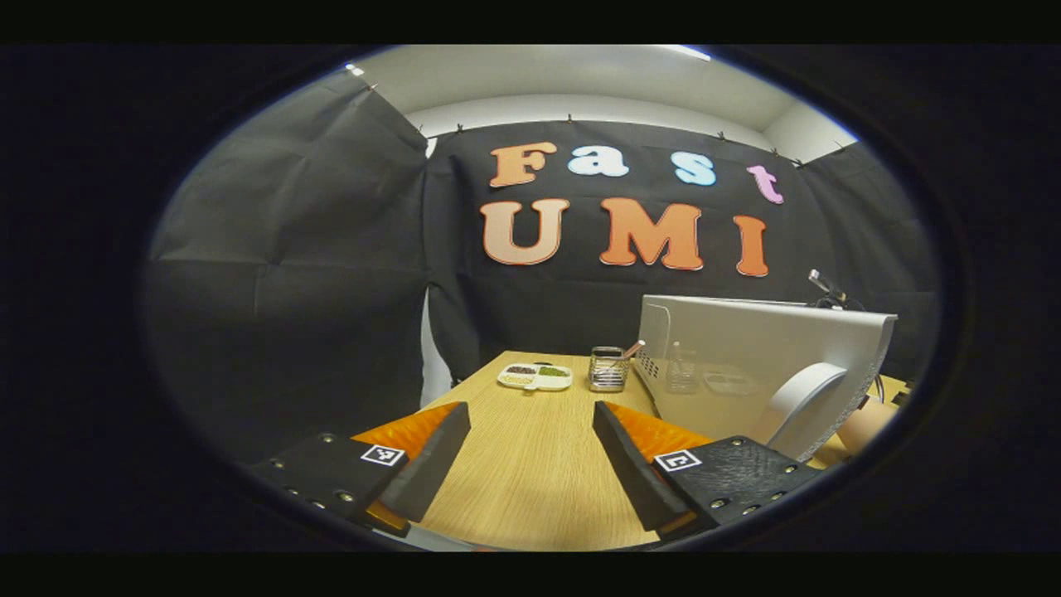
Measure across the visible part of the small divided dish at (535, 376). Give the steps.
Physical size ≈ 17.2 cm
Edges: (497, 376), (572, 376)
Size in pixels = 572 - 497 = 75 px
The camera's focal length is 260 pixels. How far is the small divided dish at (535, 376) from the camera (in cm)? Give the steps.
Distance = focal length · physical size / size in pixels = 260 · 17.2 / 75 = 59.6 cm
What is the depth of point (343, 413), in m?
0.60
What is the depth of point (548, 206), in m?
0.92
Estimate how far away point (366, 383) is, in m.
0.72
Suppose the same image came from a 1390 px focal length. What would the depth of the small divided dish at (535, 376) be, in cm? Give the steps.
Distance = focal length · physical size / size in pixels = 1390 · 17.2 / 75 = 318.8 cm
